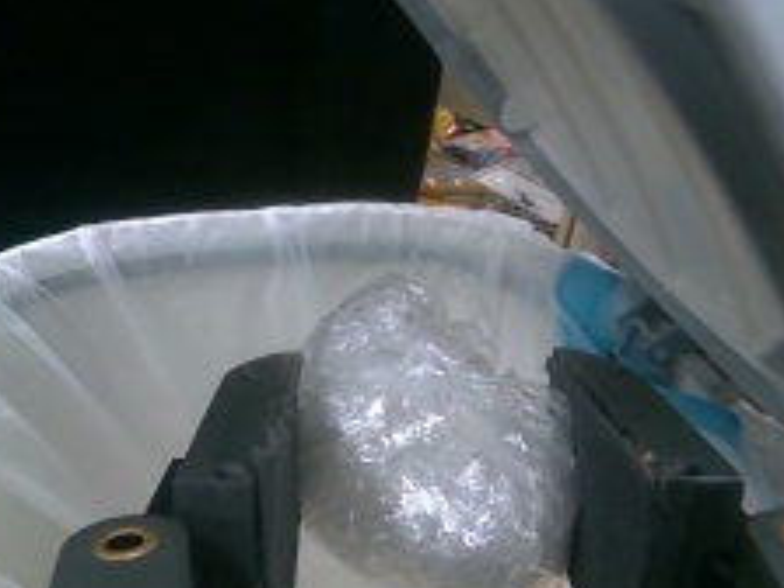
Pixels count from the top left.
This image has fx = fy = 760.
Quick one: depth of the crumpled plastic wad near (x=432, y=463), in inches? 3.7 in from the camera.
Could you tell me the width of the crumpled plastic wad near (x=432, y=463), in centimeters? Somewhere near 4.3 cm.
